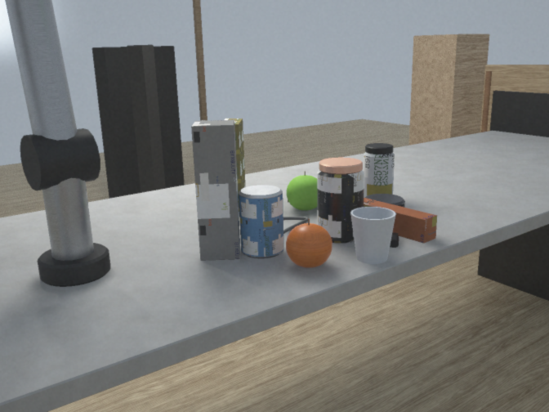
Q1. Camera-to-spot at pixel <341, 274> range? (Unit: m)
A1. 0.844 meters

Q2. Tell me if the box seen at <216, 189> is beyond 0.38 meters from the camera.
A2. yep

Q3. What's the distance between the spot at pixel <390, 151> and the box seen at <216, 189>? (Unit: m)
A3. 0.456 meters

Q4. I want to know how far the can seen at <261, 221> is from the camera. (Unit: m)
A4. 0.892 meters

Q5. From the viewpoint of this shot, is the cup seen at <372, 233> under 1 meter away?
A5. yep

